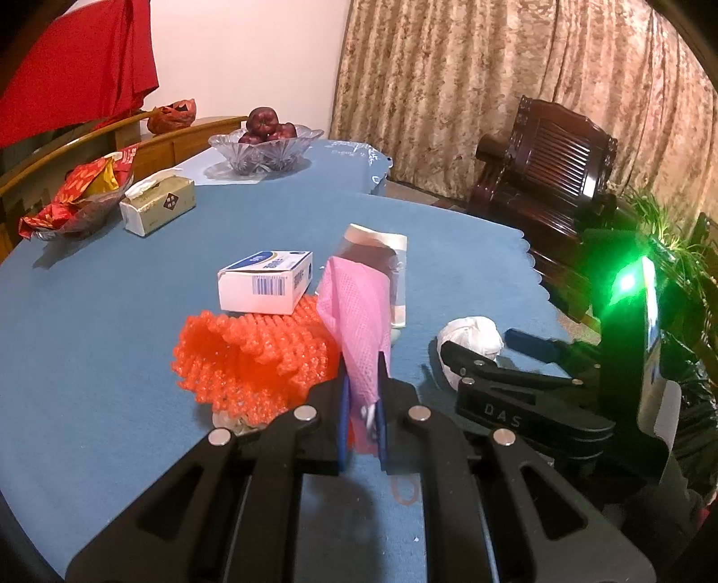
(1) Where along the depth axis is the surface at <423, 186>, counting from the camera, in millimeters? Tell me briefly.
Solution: Approximately 2097 mm.
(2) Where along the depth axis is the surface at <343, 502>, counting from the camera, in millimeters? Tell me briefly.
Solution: Approximately 133 mm.
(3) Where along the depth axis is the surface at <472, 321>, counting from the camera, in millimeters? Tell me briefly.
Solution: Approximately 205 mm.
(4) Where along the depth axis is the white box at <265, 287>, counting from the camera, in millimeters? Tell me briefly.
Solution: Approximately 178 mm.
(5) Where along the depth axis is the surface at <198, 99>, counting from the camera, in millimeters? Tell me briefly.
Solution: Approximately 1101 mm.
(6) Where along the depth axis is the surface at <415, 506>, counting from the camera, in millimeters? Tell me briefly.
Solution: Approximately 133 mm.
